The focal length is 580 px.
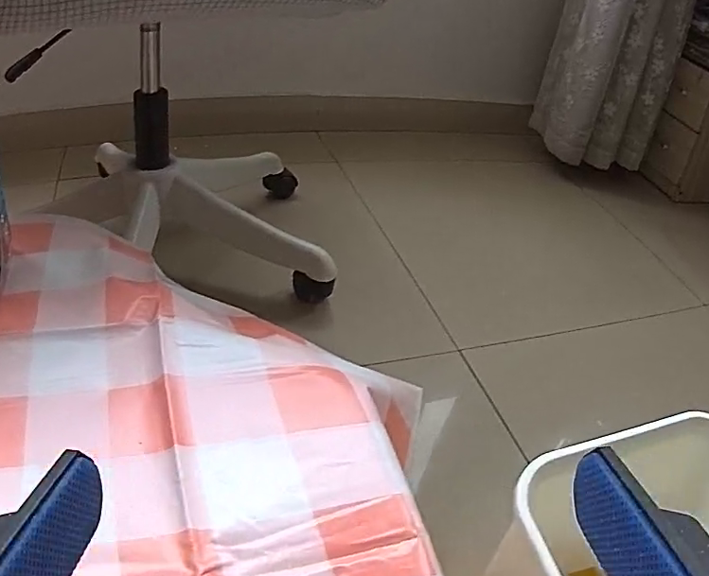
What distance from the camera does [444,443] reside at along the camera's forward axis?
0.70m

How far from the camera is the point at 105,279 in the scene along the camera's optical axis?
0.44 m

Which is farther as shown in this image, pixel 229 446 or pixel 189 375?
pixel 189 375

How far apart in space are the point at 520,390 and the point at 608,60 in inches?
33.79

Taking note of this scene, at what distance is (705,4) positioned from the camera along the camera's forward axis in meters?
1.22

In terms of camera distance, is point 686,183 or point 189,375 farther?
point 686,183

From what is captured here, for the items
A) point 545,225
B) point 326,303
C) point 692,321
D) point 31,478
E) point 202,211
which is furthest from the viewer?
point 545,225

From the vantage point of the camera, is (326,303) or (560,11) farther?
(560,11)

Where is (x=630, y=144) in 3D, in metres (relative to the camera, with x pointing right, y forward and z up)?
(0.716, 1.362, 0.373)

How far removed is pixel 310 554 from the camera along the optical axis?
29.2cm

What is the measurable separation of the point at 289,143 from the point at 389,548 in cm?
113.6

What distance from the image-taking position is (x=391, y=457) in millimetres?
358

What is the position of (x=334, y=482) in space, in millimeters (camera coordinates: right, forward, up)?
(-11, 333, -115)

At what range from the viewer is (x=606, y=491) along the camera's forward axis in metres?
0.09

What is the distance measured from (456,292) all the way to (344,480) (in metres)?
0.65

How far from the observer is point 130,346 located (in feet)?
1.28

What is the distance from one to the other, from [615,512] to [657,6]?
139.4cm

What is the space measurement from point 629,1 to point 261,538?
1310mm

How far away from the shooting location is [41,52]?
637 millimetres

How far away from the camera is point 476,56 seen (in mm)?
1408

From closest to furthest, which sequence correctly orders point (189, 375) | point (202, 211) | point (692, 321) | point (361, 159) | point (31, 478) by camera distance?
1. point (31, 478)
2. point (189, 375)
3. point (202, 211)
4. point (692, 321)
5. point (361, 159)

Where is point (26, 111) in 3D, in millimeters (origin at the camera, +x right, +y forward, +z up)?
(-736, 1123, 402)

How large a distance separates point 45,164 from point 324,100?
2.184 feet
